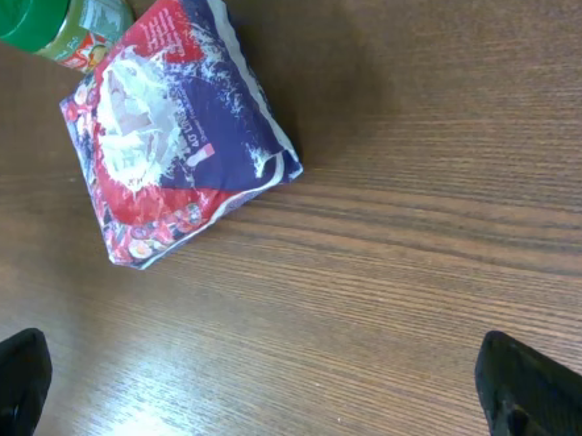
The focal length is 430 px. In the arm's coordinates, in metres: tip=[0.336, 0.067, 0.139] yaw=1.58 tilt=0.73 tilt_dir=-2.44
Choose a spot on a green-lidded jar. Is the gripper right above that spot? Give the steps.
Green-lidded jar: pixel (53, 12)
Where the gripper would land: (398, 291)
Offset right in the picture ≈ -0.196 m
Offset up in the picture ≈ 0.172 m
Picture right, in the arm's axes = (cos(yaw), sin(yaw)) = (cos(1.58), sin(1.58)) = (-0.009, 1.000)
Picture up, in the arm's axes = (-sin(yaw), cos(yaw)) = (-1.000, -0.009)
Move = offset right × picture right + offset up × picture up = -0.196 × (-0.009, 1.000) + 0.172 × (-1.000, -0.009) = (-0.170, -0.198) m
Target = tip + move = (0.336, 0.067) + (-0.170, -0.198) = (0.166, -0.131) m
Distance to move = √((-0.170)² + (-0.198)²) = 0.261 m
Lined up (within 0.02 m)? 0.261 ≥ 0.02, so no
